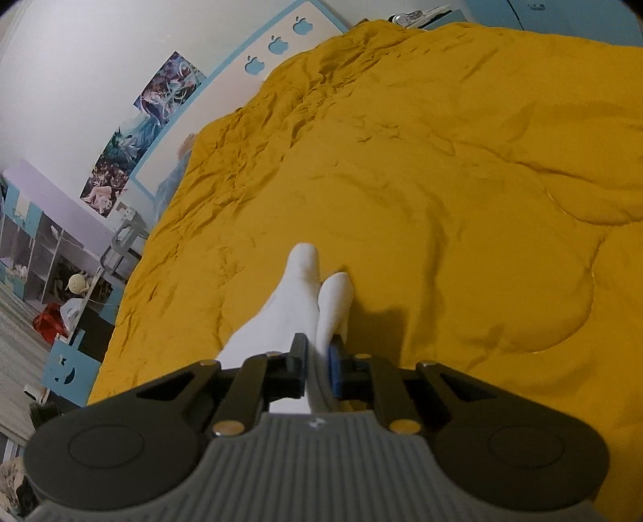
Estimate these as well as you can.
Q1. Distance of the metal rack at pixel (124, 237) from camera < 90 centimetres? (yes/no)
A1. no

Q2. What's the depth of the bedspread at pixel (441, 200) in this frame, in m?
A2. About 0.212 metres.

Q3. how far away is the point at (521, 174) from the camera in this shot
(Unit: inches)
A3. It's about 6.7 inches away.

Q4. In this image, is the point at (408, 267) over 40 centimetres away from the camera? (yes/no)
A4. no

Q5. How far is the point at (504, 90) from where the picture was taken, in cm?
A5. 23.5 centimetres from the camera.

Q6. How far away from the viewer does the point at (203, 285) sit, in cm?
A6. It's roughly 52.9 centimetres from the lens.

